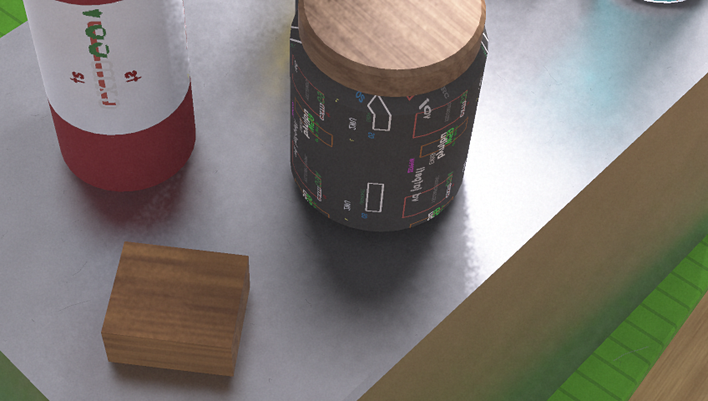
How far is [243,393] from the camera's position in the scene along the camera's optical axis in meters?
0.49

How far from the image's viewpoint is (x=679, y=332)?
166.5 cm

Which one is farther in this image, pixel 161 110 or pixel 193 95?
pixel 193 95

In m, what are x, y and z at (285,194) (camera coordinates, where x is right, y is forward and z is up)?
(-0.030, 0.544, 0.003)

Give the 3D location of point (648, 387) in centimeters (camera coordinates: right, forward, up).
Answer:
(37.9, 161.7, -24.0)

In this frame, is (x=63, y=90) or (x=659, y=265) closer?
(x=63, y=90)

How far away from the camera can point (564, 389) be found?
81.5 cm

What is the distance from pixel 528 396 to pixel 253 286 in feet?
0.96

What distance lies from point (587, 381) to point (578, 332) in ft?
0.28

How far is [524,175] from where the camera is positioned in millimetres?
555

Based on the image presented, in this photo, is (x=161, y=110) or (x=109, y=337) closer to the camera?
(x=109, y=337)

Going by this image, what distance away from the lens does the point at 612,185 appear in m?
0.59

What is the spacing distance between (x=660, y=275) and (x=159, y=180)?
0.42 metres

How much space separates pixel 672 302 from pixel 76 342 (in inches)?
19.10

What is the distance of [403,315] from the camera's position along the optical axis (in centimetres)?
51.2

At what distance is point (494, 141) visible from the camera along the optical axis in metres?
0.56

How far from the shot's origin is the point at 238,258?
49.6cm

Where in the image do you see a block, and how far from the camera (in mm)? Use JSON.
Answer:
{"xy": [177, 308], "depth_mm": 482}
